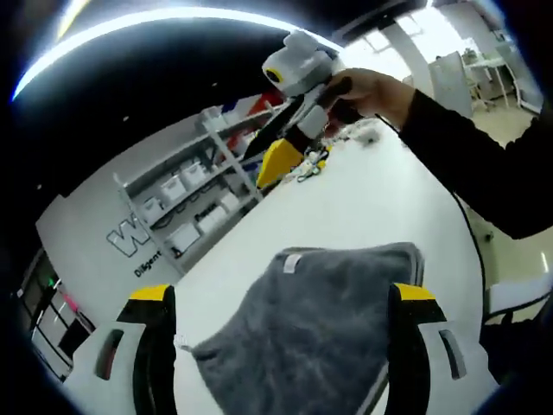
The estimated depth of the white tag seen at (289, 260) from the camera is 39.3 centimetres.
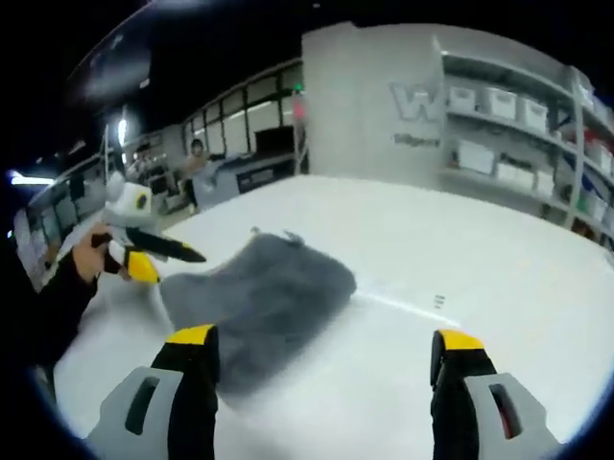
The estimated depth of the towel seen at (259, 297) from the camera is 18.2 centimetres.
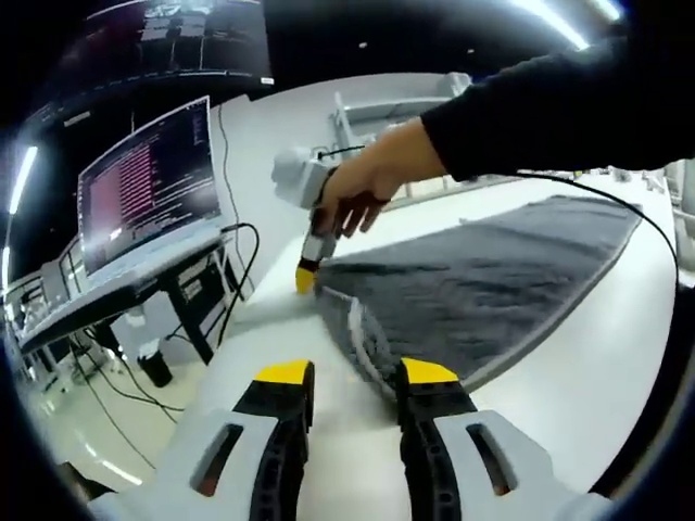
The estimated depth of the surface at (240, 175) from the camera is 245.4 centimetres.
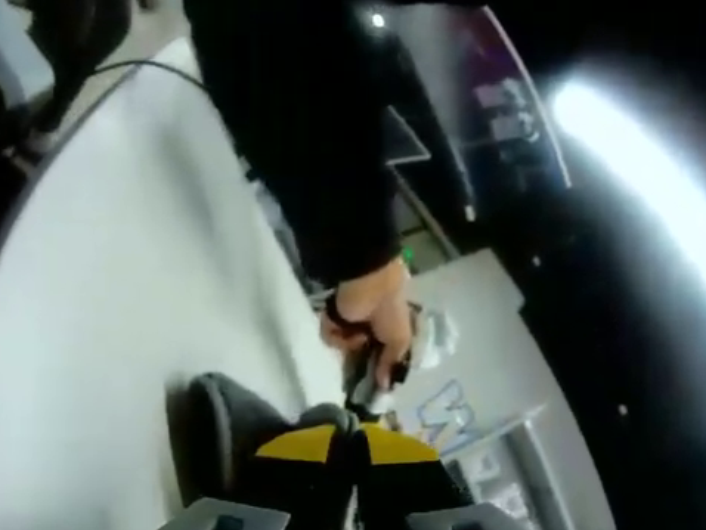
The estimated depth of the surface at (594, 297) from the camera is 223.6 centimetres.
